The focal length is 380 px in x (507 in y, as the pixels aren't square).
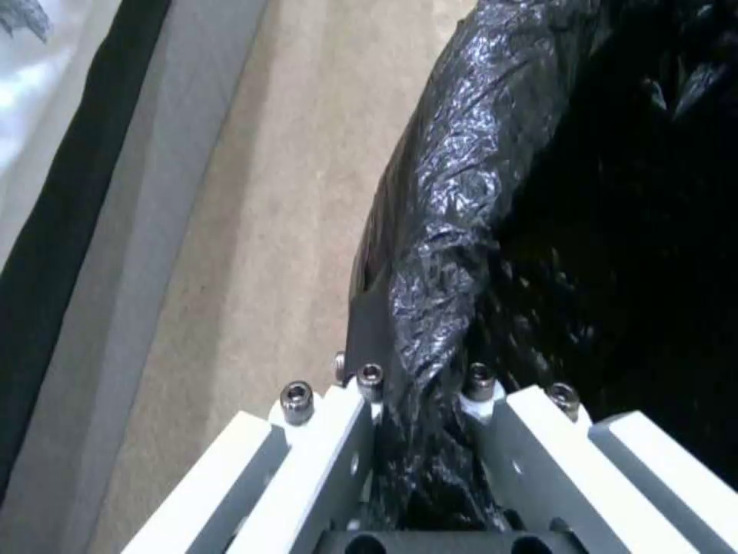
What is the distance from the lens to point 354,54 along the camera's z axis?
0.69 m

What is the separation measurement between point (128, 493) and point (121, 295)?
0.19m

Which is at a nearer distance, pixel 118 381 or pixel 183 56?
pixel 118 381

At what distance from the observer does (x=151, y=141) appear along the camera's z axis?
0.52 m

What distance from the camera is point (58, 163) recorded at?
1.054 feet

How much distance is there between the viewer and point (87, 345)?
0.44 meters

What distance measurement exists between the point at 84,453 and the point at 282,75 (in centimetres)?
54.7

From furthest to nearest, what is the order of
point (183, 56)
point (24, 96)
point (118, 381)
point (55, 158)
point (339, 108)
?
1. point (339, 108)
2. point (183, 56)
3. point (118, 381)
4. point (55, 158)
5. point (24, 96)

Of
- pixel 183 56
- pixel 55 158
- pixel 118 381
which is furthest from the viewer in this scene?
pixel 183 56

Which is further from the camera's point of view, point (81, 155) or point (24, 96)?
point (81, 155)

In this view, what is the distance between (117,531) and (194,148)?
424mm

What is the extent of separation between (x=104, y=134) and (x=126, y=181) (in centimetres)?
11.6

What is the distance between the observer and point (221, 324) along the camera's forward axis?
542mm

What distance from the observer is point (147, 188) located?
20.48 inches

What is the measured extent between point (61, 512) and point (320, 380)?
1.007 ft

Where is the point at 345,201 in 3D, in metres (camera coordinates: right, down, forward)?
(-0.040, -0.092, 0.580)

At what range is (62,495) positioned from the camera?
42.1 centimetres

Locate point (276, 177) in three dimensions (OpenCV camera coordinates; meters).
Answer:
(-0.157, -0.128, 0.621)

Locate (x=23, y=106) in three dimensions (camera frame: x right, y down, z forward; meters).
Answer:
(-0.242, -0.091, 0.260)

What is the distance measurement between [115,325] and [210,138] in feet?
0.95

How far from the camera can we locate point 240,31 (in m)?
0.71

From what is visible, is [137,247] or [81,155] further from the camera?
[137,247]

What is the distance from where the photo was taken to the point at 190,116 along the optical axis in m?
0.60
